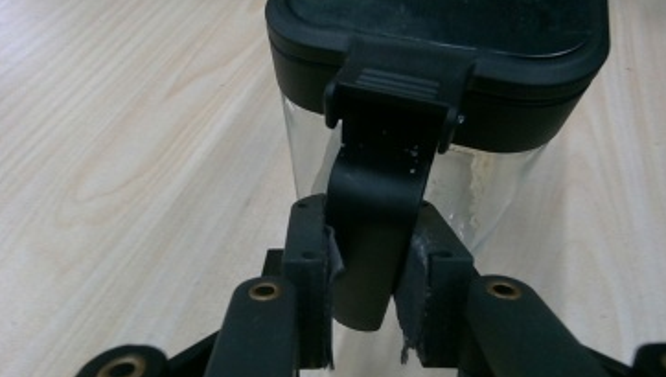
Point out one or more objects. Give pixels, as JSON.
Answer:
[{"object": "black clip-on lid", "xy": [438, 34]}]

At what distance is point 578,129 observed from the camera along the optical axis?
0.19m

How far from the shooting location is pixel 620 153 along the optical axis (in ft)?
0.59

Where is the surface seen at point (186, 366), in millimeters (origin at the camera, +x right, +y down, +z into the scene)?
(-23, 28, 62)

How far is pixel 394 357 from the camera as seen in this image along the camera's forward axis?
13.0cm

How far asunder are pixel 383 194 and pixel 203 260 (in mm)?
107

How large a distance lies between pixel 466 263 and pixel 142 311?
0.12m

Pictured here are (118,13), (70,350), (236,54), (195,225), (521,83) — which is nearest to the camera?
(521,83)

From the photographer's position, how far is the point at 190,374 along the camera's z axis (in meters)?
0.06

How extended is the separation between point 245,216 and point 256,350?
0.367 feet

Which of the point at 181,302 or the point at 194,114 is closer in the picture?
the point at 181,302

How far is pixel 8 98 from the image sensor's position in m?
0.21

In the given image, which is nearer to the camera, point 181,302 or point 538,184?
point 181,302

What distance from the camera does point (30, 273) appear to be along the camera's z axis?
0.15 m

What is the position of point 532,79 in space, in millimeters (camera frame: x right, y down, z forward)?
(35, -19, 71)

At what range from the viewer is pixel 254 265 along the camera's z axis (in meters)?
0.15

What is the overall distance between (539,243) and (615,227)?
0.106 feet

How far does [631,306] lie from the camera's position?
13.8 centimetres
